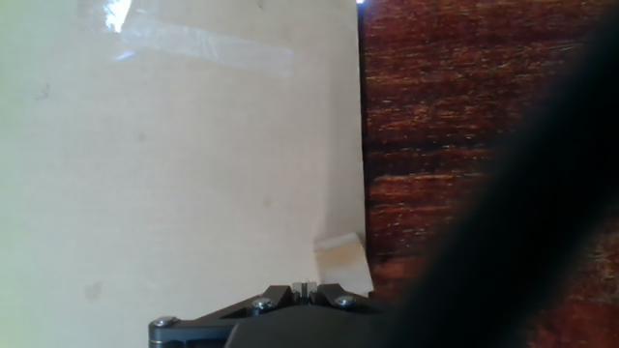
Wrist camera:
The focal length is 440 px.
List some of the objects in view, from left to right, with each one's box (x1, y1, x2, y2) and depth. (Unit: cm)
beige cardboard sheet: [0, 0, 364, 348]; 29.4 cm
clear tape strip: [120, 16, 294, 78]; 29.2 cm
beige cardboard piece: [315, 233, 373, 296]; 27.8 cm

